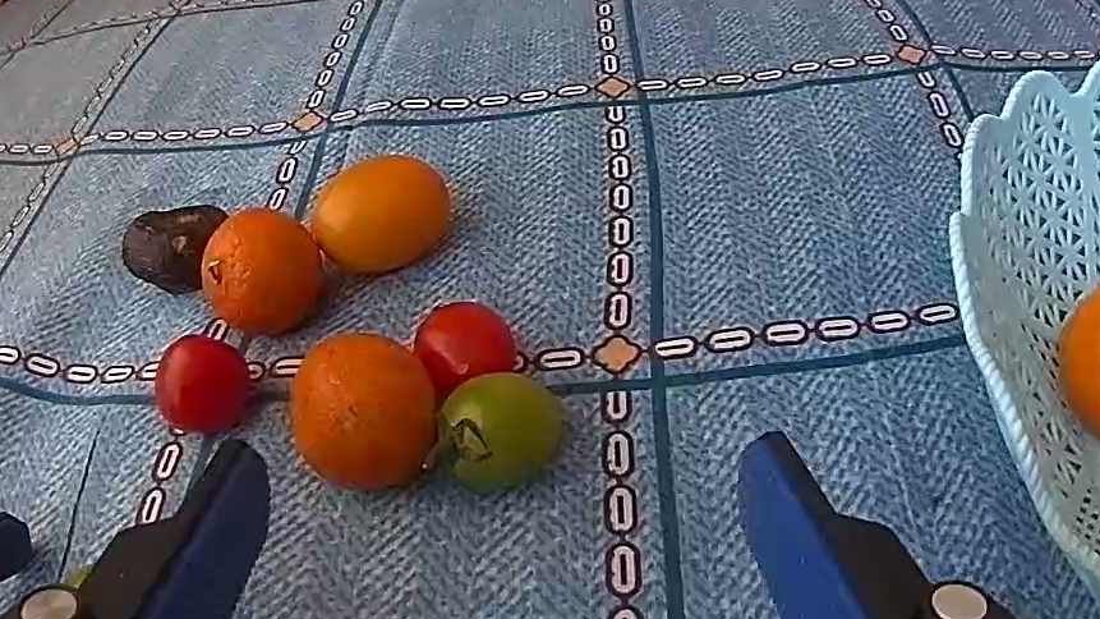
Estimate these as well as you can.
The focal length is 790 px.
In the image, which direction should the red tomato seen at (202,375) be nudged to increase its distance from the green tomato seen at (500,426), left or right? left
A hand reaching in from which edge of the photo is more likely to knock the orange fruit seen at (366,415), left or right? left
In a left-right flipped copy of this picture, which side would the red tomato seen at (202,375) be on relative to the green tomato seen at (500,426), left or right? right
